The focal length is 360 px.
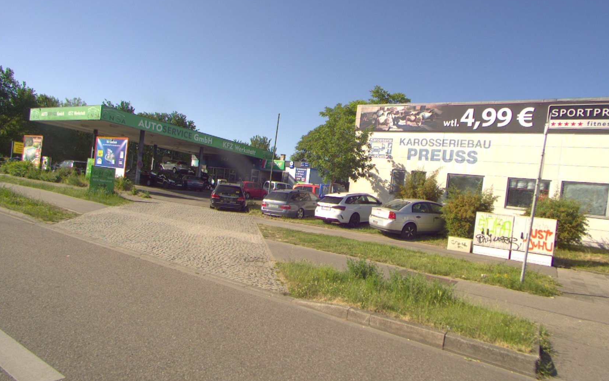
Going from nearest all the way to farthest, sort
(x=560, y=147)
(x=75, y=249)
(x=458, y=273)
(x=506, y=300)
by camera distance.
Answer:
(x=506, y=300) → (x=75, y=249) → (x=458, y=273) → (x=560, y=147)

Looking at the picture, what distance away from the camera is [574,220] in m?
12.8

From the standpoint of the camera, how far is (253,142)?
80143 mm

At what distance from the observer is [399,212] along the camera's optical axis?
13597 millimetres

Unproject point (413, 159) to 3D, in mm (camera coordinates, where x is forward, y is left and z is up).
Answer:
(18948, -5712, 1563)

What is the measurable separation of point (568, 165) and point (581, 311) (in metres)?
11.2

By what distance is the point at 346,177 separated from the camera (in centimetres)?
1851

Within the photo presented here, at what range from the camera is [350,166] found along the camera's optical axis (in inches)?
727

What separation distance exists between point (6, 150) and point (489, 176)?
56.8 metres

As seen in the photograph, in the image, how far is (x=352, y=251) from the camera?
1044 cm

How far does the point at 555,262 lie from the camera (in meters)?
11.2

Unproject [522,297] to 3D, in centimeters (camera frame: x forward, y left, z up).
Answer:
(704, -437, -206)

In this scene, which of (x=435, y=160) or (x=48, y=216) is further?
(x=435, y=160)

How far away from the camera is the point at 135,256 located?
7.94 meters

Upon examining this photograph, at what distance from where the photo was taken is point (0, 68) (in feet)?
170

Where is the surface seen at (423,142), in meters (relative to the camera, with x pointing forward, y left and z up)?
(18.73, -6.14, 2.40)

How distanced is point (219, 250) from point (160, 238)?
221 cm

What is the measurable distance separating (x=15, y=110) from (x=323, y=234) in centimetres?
5552

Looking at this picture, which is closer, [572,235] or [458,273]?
[458,273]

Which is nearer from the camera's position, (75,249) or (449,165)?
(75,249)

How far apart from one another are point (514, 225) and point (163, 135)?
29205mm

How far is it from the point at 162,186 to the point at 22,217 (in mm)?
21699

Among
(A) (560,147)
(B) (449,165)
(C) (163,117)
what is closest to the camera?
(A) (560,147)
